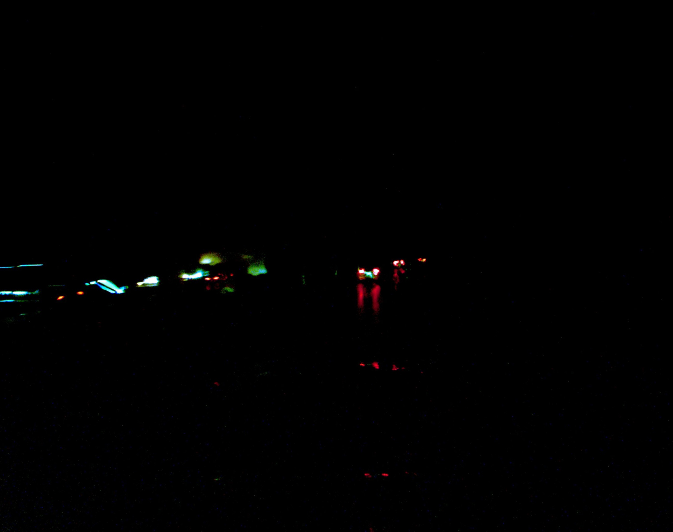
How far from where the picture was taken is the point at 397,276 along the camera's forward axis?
44.0 meters

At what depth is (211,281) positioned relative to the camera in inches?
1490

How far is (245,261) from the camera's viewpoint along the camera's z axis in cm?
1047

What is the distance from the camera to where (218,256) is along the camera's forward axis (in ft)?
33.5

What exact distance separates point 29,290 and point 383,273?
35.4 meters

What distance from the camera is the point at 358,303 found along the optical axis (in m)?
9.73

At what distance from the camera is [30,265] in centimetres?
2602

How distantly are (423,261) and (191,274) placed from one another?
56052 mm

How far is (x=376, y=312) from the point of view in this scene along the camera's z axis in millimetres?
8204

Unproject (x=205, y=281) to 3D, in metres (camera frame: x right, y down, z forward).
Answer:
(-20.30, 2.48, 37.63)

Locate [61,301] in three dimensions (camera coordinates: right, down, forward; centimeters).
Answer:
(-1569, 202, 1410)

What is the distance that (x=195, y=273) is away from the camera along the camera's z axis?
9941mm

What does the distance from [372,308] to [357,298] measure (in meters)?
2.65

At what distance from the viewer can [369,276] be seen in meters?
19.5

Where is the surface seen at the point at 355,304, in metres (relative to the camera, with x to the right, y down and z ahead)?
(0.55, 1.52, 9.71)
